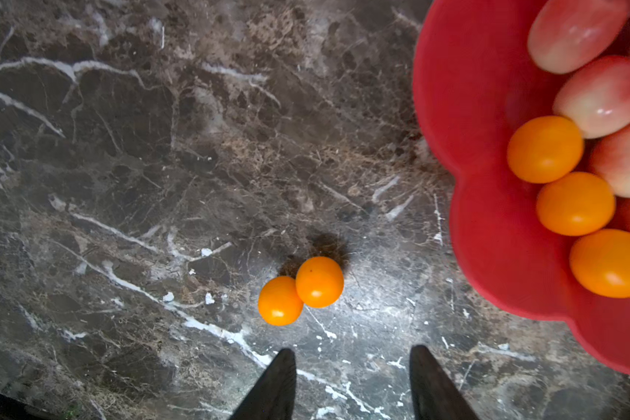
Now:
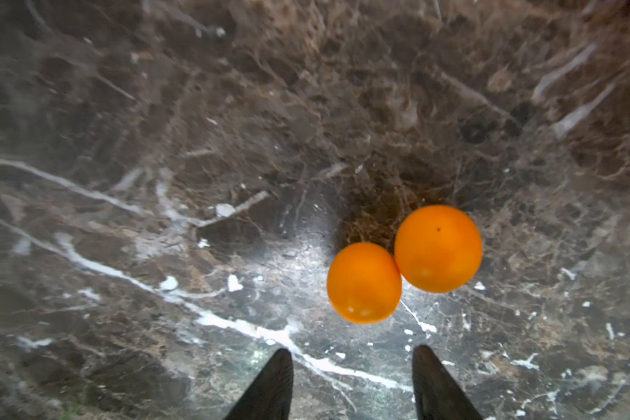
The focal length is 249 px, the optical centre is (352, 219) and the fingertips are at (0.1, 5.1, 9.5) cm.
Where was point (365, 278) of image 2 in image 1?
[284, 298]
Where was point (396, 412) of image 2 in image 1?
[315, 400]
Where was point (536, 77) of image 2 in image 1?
[372, 190]
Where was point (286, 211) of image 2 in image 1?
[242, 254]
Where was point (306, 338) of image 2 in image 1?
[253, 339]
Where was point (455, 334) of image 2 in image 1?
[349, 340]
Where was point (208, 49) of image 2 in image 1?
[202, 166]
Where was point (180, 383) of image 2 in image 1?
[169, 371]
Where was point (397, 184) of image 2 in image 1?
[305, 242]
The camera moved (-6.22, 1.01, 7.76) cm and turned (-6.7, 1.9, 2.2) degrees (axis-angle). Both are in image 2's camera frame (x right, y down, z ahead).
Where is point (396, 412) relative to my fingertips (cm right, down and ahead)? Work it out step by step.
In image 1: (315, 400)
Lens distortion: small
With the camera's turn undone = (315, 400) rotated by (6.7, -1.9, -2.2) degrees = (316, 361)
Parallax in x = 316 - 396 = -80 px
Pixels from centre = 316 - 352 = -36 px
Depth = (focal length × move right - pixels from centre × move ahead) / parallax = (249 × (-6.22) - (-36) × 7.76) / (-80) = (-1548.78 - (-279.36)) / (-80) = -1269.42 / (-80) = 15.9 cm
Right of the camera ≈ 2.8 cm
Down from the camera ≈ 11.5 cm
From the fingertips = (right, down, depth) - fingertips = (2.8, 11.5, 15.9) - (0.1, 5.1, 9.5) = (2.7, 6.4, 6.4) cm
Would closing now pinch that exact spot? no
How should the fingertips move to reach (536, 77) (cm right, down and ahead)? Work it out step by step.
In image 1: (372, 190)
Lens distortion: small
With the camera's turn undone = (372, 190) rotated by (6.7, -1.9, -2.2) degrees = (362, 159)
Parallax in x = 362 - 536 = -174 px
Pixels from centre = 362 - 352 = 10 px
Depth = (focal length × move right - pixels from centre × move ahead) / parallax = (249 × (-6.22) - 10 × 7.76) / (-174) = (-1548.78 - 77.6) / (-174) = -1626.38 / (-174) = 9.3 cm
Right of the camera ≈ 6.8 cm
Down from the camera ≈ -5.0 cm
From the fingertips = (right, down, depth) - fingertips = (6.8, -5.0, 9.3) - (0.1, 5.1, 9.5) = (6.7, -10.1, -0.2) cm
Would closing now pinch that exact spot? no
